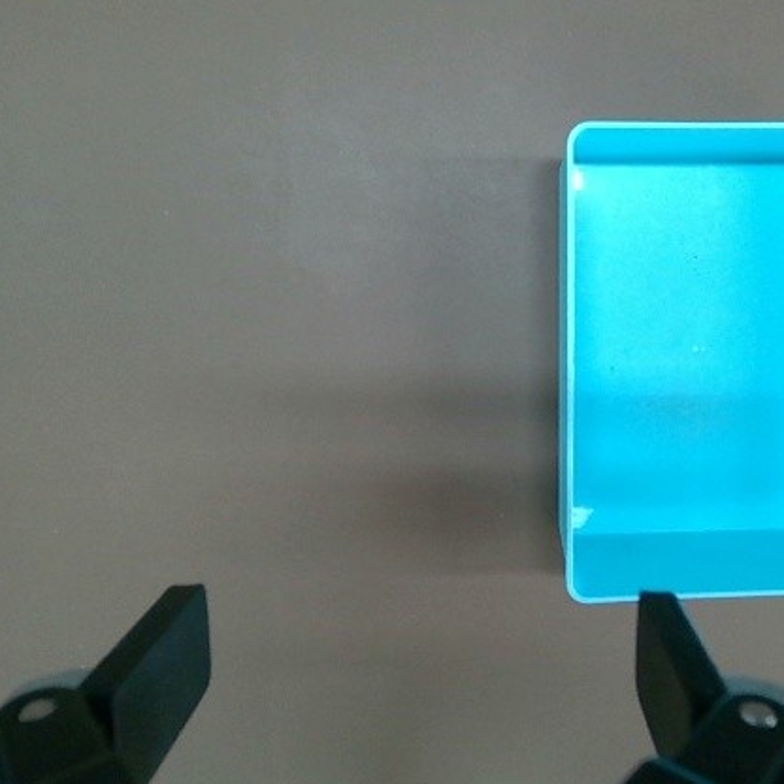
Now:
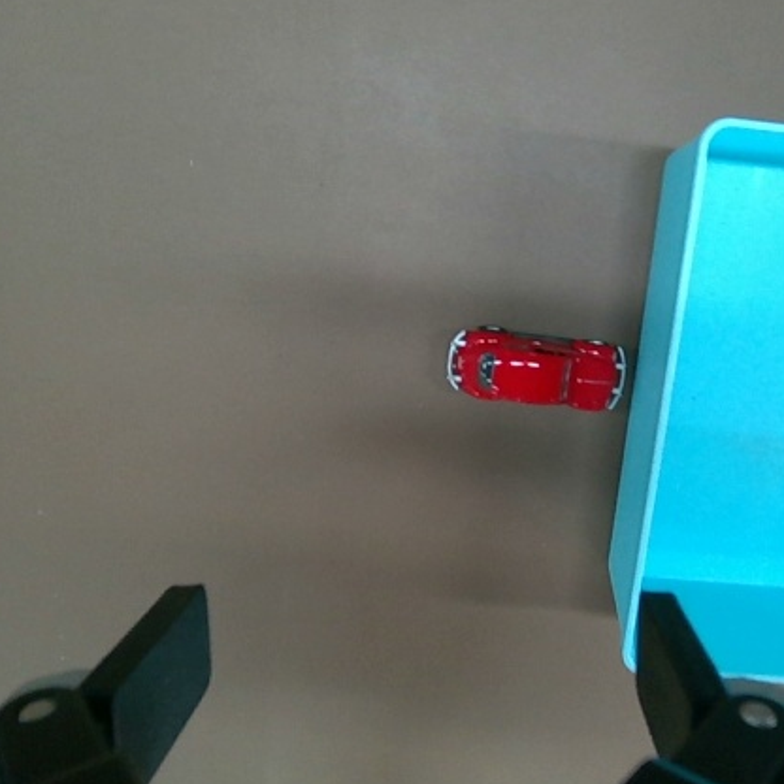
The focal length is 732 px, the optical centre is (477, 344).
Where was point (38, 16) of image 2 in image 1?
[32, 107]
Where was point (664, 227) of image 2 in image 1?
[561, 222]
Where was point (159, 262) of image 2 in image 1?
[144, 300]
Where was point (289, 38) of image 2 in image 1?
[238, 104]
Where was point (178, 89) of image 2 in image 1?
[150, 154]
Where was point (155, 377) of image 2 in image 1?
[148, 399]
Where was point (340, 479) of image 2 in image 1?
[315, 473]
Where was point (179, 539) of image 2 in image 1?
[179, 543]
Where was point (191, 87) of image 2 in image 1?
[161, 152]
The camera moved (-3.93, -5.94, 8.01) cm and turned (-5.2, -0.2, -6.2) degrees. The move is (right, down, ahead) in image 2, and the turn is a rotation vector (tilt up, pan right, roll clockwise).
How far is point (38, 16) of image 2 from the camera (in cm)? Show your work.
In image 1: (32, 107)
Lens distortion: small
With the camera's turn undone = (32, 107) rotated by (5.2, 0.2, 6.2) degrees = (52, -17)
Disparity in y = -17 - 16 = -33 px
Pixels from centre = -17 - 344 = -361 px
Depth = (focal length · move down - pixels from centre · move ahead) / disparity = (732 · (-5.94) - (-361) · 8.01) / (-33) = (-4348.08 - (-2891.61)) / (-33) = -1456.47 / (-33) = 44.1 cm
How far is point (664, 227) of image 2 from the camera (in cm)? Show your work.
In image 1: (561, 222)
Lens distortion: small
With the camera's turn undone = (561, 222) rotated by (5.2, 0.2, 6.2) degrees = (582, 163)
Disparity in x = 582 - 664 = -82 px
Pixels from centre = 582 - 477 = 105 px
Depth = (focal length · move right - pixels from centre · move ahead) / disparity = (732 · (-3.93) - 105 · 8.01) / (-82) = (-2876.76 - 841.05) / (-82) = -3717.81 / (-82) = 45.3 cm
